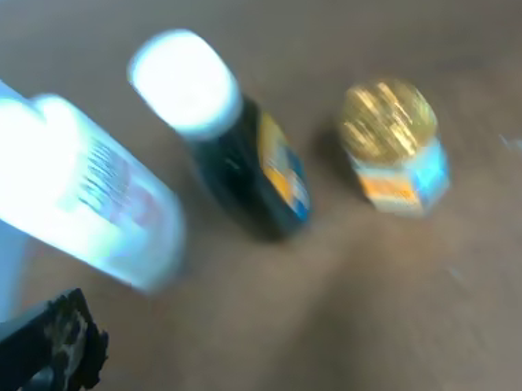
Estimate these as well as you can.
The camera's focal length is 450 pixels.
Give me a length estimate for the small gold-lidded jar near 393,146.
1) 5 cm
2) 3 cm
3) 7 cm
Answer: 3
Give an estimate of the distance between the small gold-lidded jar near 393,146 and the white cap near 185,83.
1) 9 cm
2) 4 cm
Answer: 1
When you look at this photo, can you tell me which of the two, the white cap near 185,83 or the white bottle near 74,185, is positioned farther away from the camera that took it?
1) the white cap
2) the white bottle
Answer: 2
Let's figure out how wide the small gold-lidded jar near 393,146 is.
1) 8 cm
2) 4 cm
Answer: 2
